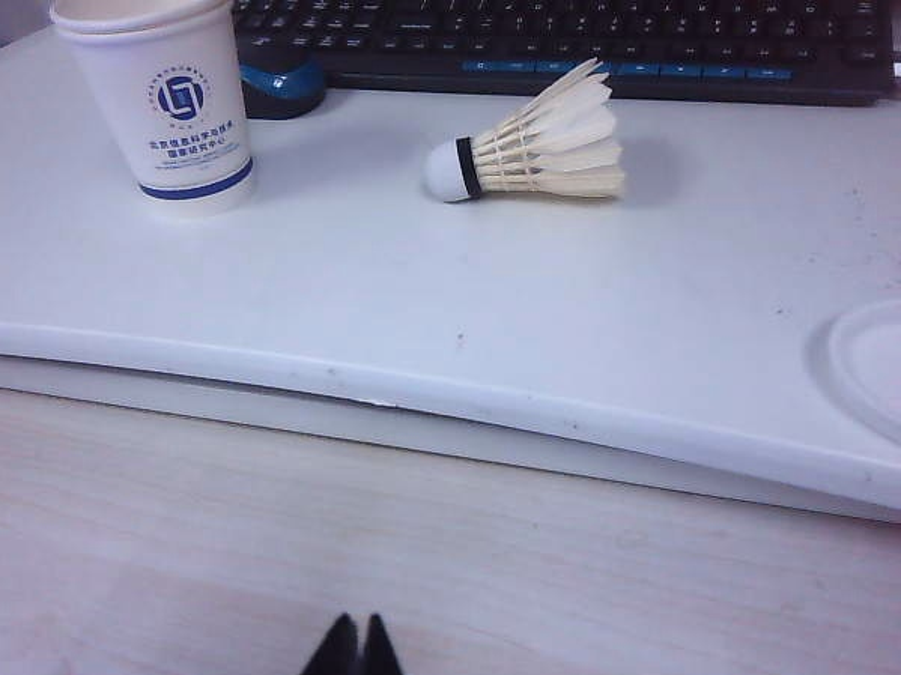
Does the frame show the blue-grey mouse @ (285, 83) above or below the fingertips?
Above
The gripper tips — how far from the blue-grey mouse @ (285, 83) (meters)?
About 0.371 meters
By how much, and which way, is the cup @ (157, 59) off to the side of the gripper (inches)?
Left: 4.1 inches
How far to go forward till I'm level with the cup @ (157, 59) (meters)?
About 0.231 meters
